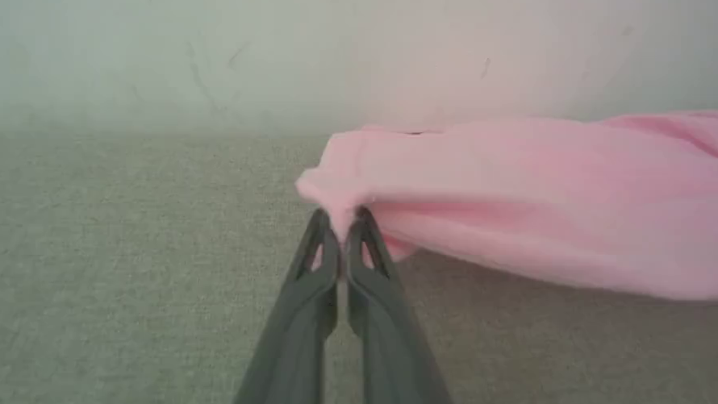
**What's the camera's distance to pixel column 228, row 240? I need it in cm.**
19.8 centimetres.

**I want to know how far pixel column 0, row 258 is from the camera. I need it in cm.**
17.8 centimetres.

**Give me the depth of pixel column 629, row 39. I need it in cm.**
34.8 centimetres.

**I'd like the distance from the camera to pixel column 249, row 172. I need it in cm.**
24.2 centimetres.

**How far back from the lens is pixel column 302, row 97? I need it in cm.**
37.6 centimetres.

